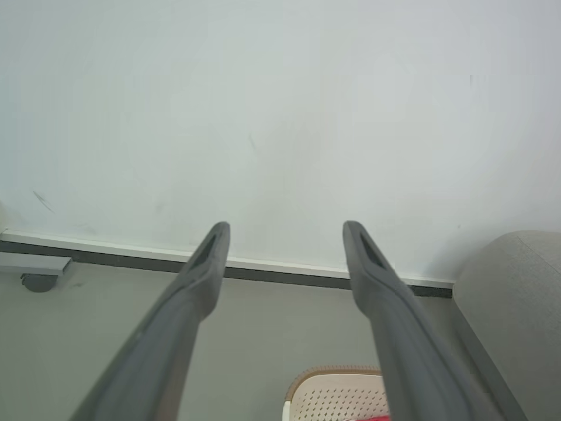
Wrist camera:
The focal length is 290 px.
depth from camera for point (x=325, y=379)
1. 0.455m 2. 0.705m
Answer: 1.
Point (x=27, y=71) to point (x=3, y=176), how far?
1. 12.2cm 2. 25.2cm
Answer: 2.
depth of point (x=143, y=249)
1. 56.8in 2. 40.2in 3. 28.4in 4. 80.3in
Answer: 3.
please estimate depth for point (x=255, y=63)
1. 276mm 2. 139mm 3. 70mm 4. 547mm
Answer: 4.
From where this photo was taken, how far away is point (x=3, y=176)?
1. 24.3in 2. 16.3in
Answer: 1.
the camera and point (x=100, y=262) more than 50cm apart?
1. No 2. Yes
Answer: 2.
